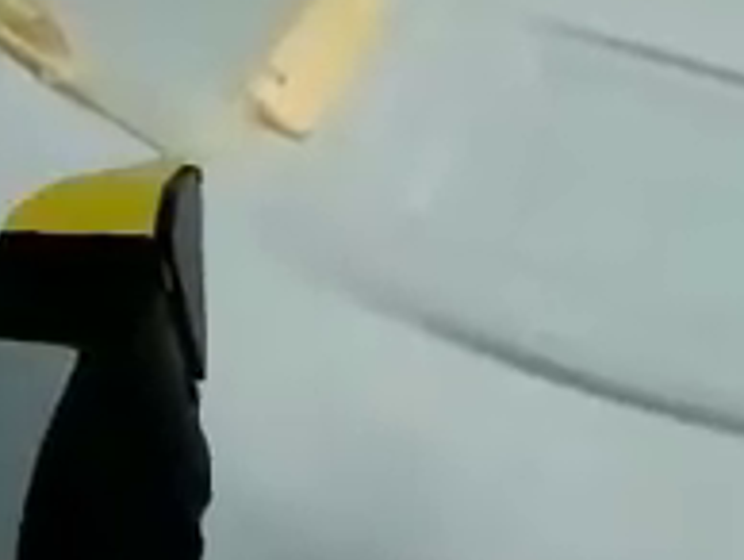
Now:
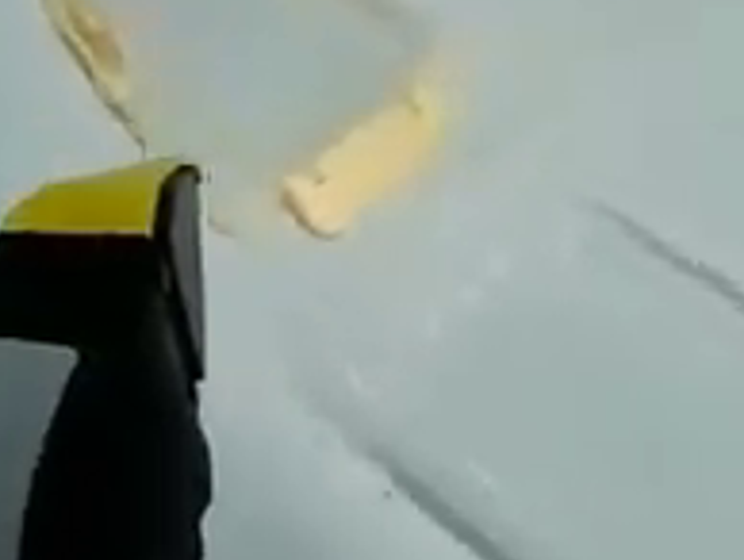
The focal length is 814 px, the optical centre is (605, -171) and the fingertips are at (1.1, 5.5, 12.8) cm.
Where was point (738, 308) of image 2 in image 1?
[708, 79]
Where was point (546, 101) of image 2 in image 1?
out of view
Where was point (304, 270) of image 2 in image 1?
[290, 169]
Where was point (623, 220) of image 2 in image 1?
[575, 31]
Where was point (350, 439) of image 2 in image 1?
[370, 302]
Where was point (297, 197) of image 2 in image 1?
[265, 104]
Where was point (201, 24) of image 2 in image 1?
out of view
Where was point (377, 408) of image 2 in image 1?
[393, 271]
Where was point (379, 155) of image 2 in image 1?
[328, 41]
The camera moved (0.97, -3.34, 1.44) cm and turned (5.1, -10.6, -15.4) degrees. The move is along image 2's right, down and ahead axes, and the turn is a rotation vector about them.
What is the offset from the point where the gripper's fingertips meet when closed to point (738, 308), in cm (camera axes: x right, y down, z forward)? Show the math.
In image 1: (708, 79)
Lens distortion: too large to triangulate
Depth by eye ~ 21.3 cm
Right of the camera ~ 4.0 cm
Down from the camera ~ 14.5 cm
From the fingertips = (right, down, depth) - fingertips = (4.0, 14.5, 21.3) - (1.1, 5.5, 12.8) = (2.9, 9.0, 8.5) cm
Between the fingers? no
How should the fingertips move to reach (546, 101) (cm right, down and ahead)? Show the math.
In image 1: out of view, so can't triangulate
Depth by eye ~ 26.9 cm
Right of the camera ~ -2.0 cm
Down from the camera ~ 9.4 cm
From the fingertips = (right, down, depth) - fingertips = (-2.0, 9.4, 26.9) - (1.1, 5.5, 12.8) = (-3.1, 3.9, 14.1) cm
Between the fingers? no
